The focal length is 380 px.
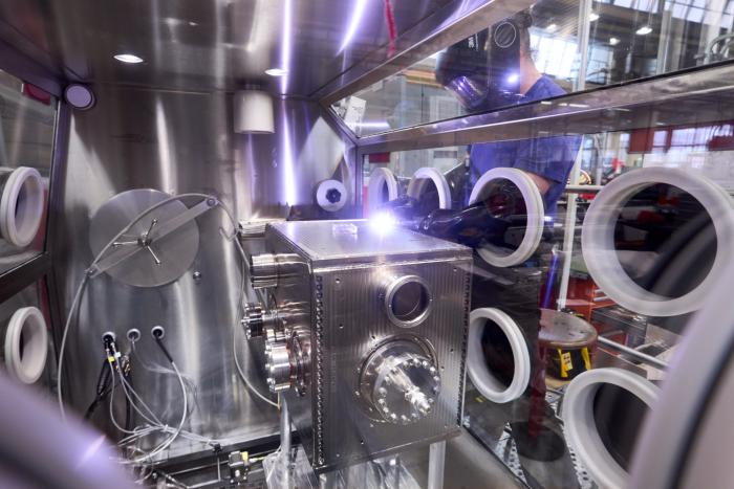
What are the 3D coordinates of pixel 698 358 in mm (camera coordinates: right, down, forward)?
(223, 77, 257)

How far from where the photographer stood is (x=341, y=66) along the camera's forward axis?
1.35 m

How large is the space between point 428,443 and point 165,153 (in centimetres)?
160

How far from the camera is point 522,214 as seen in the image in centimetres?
100

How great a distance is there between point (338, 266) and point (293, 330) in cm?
27

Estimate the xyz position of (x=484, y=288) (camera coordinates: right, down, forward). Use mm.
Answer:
(345, 129, 1117)

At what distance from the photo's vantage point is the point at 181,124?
1739mm

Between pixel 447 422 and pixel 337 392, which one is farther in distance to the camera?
pixel 447 422

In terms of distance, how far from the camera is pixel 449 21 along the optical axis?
90 centimetres

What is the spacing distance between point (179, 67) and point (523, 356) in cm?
149

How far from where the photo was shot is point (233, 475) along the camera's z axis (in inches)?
70.0

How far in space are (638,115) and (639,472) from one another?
0.66 metres

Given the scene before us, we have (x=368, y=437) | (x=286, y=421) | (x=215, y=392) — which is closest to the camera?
(x=368, y=437)

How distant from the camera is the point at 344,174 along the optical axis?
2.08 m

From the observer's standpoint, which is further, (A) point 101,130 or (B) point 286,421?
(A) point 101,130

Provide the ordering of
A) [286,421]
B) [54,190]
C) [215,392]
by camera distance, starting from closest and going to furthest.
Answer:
1. [286,421]
2. [54,190]
3. [215,392]

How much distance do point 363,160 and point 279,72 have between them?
27.4 inches

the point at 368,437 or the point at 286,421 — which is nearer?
the point at 368,437

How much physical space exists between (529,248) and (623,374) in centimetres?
35

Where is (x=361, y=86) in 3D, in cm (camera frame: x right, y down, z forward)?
(-2, -65, 158)

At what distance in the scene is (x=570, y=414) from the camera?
862mm

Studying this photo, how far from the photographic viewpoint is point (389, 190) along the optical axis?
1.70 metres

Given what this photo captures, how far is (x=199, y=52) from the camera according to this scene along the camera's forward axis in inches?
47.8
